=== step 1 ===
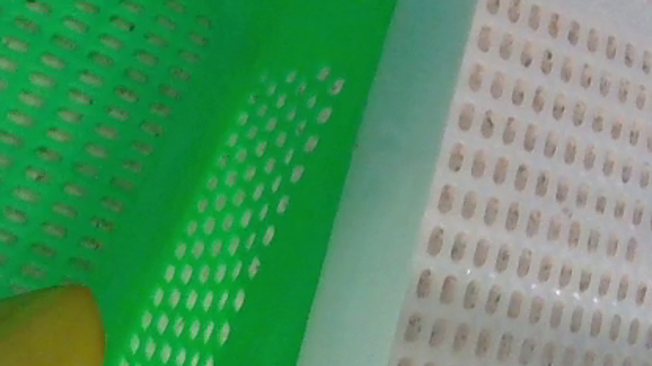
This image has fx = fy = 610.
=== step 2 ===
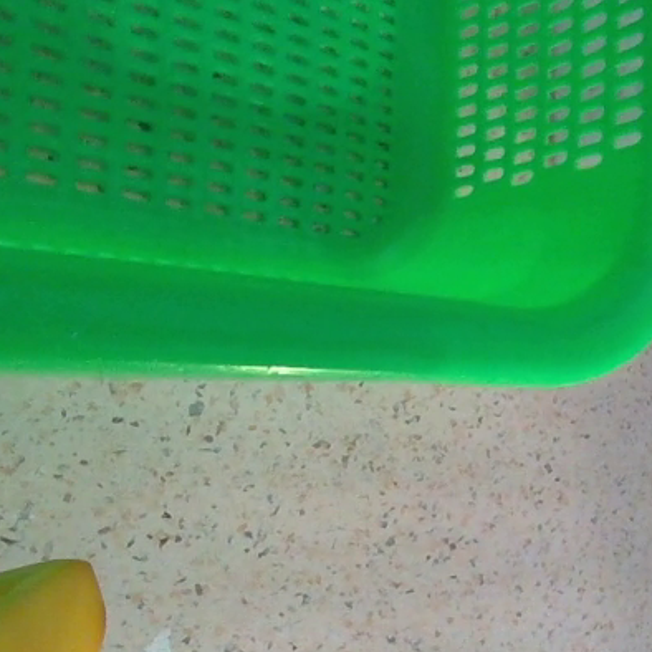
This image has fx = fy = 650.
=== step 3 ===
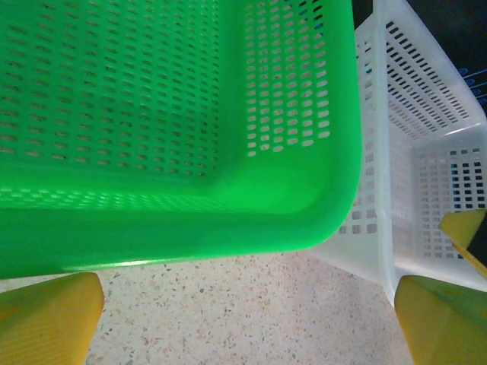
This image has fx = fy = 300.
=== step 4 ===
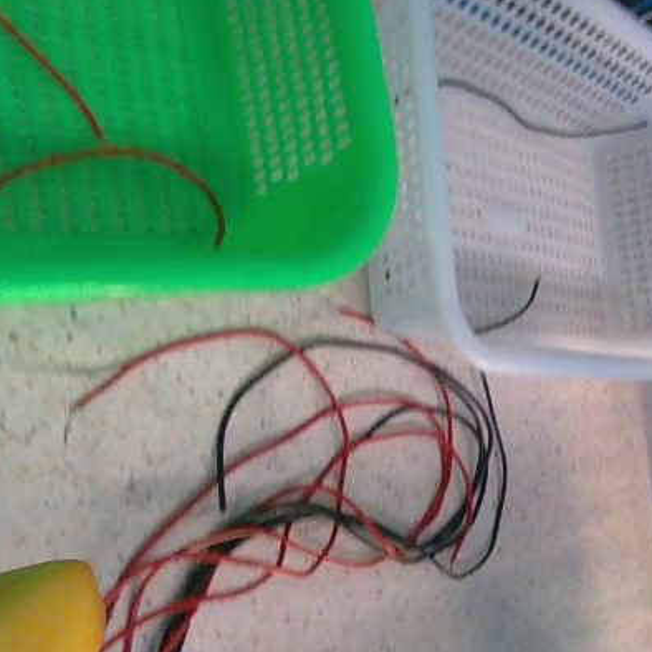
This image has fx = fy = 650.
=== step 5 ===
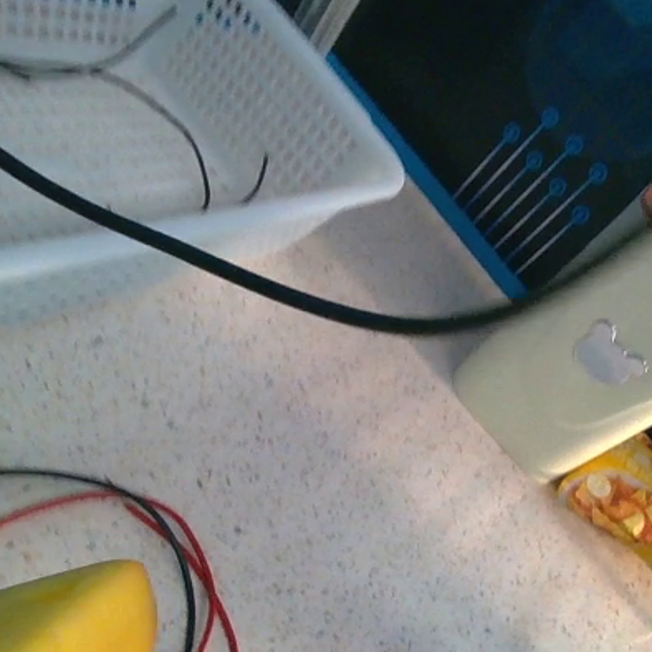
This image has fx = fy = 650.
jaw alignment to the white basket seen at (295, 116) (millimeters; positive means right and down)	[-90, -21]
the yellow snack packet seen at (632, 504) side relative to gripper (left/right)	right
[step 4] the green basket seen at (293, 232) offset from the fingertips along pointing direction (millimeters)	232
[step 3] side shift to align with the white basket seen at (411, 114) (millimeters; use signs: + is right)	230
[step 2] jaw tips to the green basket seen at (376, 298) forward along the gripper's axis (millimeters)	50
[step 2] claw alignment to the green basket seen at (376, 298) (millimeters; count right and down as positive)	[-8, -27]
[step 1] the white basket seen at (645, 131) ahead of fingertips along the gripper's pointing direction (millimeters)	158
